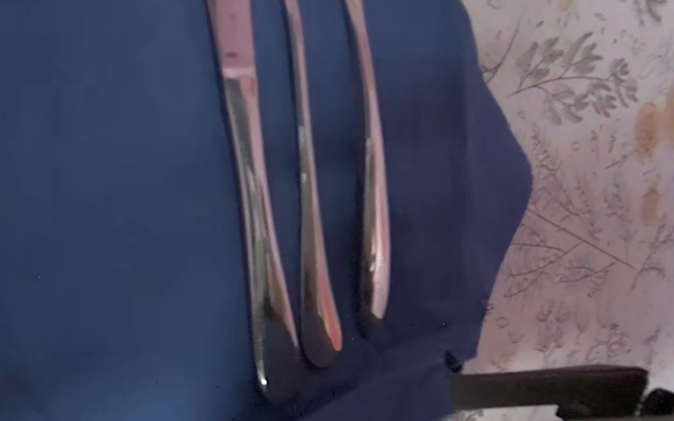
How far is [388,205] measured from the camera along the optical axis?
0.212 meters

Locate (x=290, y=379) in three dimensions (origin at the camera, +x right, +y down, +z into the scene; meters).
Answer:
(-0.016, 0.052, 0.180)

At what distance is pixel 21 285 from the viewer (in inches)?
4.80

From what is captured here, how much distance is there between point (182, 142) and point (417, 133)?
9.7cm

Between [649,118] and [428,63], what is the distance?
0.188 metres

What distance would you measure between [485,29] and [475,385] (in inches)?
5.67

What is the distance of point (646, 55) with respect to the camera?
35.3 cm

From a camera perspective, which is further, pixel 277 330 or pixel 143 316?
pixel 277 330

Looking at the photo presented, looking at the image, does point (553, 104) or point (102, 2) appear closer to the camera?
point (102, 2)

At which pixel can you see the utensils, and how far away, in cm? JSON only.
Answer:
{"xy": [304, 123], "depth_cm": 18.6}

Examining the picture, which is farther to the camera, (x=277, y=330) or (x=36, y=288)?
(x=277, y=330)

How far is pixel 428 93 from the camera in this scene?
22.7 cm

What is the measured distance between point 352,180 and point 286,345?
0.189ft

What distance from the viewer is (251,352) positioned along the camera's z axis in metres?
0.171

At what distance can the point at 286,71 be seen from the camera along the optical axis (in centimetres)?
18.3

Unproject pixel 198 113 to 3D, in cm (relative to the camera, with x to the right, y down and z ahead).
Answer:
(-4.0, -2.5, 16.0)

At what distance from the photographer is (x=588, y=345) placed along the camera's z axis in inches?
12.86

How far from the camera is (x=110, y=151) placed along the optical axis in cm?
14.1
